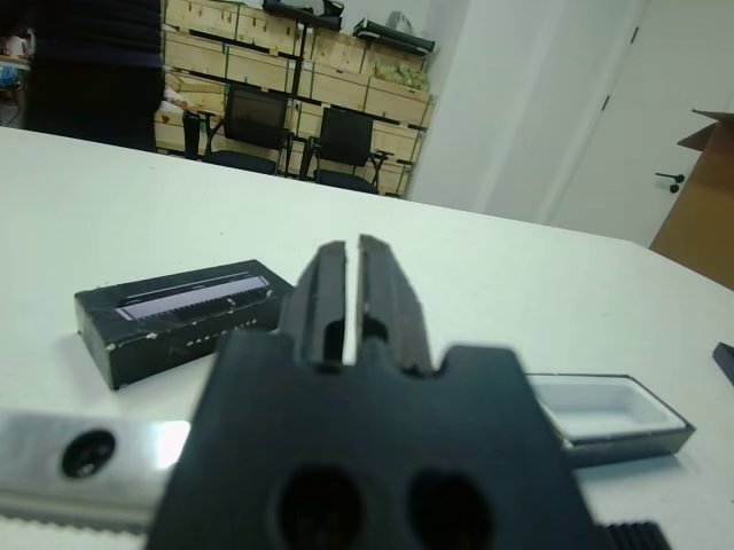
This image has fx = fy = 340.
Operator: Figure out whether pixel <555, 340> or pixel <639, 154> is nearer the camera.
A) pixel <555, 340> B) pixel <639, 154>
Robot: A)
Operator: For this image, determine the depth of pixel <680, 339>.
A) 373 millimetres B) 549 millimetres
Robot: A)
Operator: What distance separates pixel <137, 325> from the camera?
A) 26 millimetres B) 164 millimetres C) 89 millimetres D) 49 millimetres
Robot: B)
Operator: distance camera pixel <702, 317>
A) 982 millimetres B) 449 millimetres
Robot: B)
